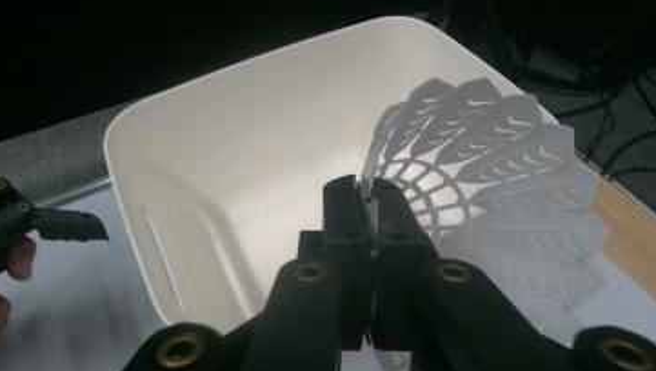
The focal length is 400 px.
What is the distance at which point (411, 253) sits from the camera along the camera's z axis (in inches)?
3.13

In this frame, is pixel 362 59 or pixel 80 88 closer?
pixel 362 59

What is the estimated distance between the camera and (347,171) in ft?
1.344

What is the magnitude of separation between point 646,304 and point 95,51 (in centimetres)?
127.9

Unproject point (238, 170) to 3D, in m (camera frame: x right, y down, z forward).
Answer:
(-0.081, -0.014, 0.355)

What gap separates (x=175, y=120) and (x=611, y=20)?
140.5cm

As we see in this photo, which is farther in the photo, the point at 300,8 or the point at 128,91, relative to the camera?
the point at 300,8

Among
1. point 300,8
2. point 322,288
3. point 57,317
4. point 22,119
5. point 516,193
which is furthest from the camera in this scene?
point 300,8

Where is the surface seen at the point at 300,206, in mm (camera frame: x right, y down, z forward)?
(-27, 20, 384)

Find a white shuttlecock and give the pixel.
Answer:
(487,180)

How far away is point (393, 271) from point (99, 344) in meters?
0.323

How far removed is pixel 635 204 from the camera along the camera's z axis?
0.415 m

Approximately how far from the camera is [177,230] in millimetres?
310

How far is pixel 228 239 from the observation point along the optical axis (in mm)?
359

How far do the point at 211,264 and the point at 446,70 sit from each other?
0.251 m

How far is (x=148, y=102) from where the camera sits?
0.261 m

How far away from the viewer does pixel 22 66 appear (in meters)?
1.016

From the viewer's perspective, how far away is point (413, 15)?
1557mm
